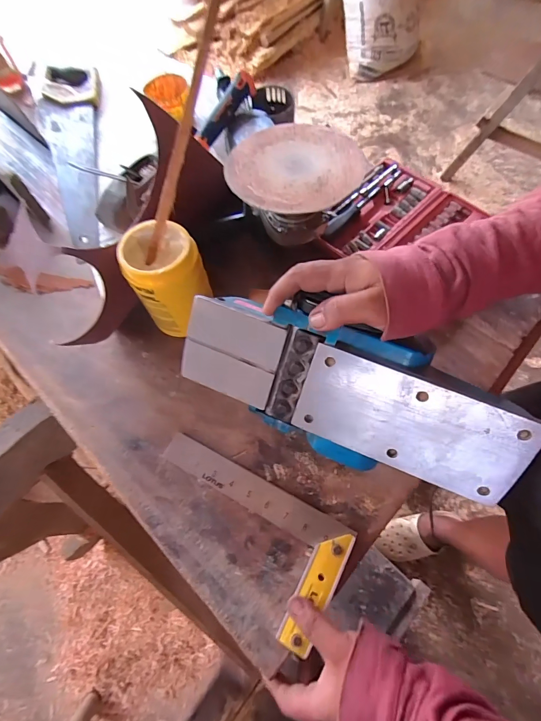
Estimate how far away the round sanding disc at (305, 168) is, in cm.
45.1
